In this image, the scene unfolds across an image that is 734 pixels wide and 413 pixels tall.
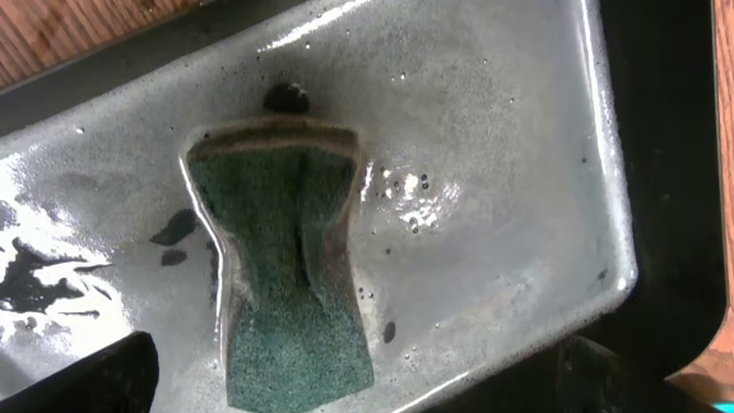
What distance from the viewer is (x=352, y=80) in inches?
5.37

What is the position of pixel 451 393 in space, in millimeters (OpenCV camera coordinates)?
(38, 85, 188)

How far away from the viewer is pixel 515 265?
6.94 inches

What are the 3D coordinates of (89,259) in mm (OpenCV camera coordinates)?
(-92, 17, 133)

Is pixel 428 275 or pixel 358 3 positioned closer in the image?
pixel 358 3

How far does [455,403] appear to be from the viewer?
0.606ft

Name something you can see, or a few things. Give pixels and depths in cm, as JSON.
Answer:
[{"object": "green sponge", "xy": [287, 270], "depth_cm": 13.3}]

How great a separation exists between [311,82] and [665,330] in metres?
0.177

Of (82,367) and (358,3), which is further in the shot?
(358,3)

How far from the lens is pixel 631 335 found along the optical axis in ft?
0.599

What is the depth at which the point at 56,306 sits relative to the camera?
0.136 meters

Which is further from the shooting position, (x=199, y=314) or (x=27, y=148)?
(x=199, y=314)

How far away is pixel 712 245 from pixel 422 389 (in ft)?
0.412

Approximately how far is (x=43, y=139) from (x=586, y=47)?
18.2cm

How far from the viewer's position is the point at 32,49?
0.387 feet

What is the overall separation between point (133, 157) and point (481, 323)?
150 mm

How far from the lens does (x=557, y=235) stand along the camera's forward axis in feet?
0.578

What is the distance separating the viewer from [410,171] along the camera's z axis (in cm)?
15.1
